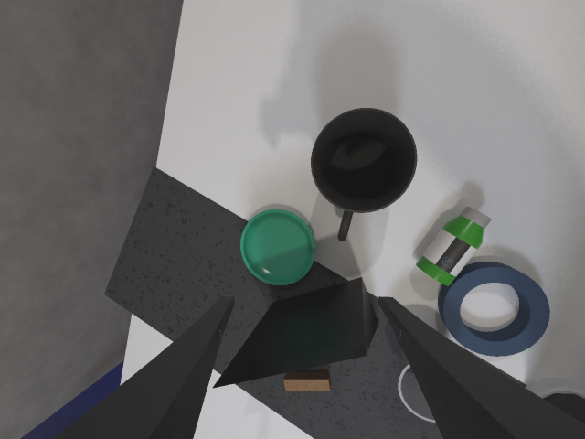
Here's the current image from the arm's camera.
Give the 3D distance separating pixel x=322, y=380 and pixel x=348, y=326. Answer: 0.19 metres
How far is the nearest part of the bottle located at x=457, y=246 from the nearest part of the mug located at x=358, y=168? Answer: 0.08 metres
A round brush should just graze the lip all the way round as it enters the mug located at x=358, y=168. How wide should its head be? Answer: 0.09 metres
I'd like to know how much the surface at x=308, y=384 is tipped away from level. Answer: 1°
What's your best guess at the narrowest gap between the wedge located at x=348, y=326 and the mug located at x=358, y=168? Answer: 0.07 metres
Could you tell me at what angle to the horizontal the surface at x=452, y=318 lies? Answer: 0°
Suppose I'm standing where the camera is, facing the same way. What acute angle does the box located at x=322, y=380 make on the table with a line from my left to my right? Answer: 10°
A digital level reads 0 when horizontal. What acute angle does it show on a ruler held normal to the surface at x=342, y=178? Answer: 90°
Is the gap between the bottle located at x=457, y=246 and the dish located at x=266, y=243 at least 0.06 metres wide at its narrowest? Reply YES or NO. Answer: YES
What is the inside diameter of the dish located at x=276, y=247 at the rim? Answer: 0.10 metres
